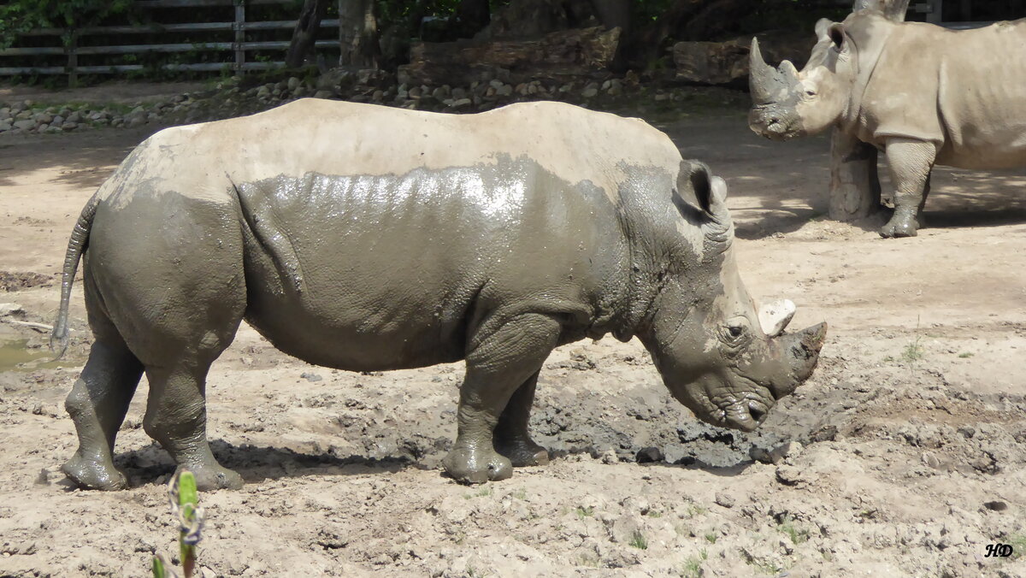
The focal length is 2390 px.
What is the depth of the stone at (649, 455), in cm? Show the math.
Endpoints: (634, 457), (664, 455)
Physical size ≈ 14.3 cm
Apparent size = √((664 − 634)² + (457 − 455)²) = 30 px
Depth = focal length × physical size ÷ apparent size = 2390 × 14.3 ÷ 30 = 1139.2 cm
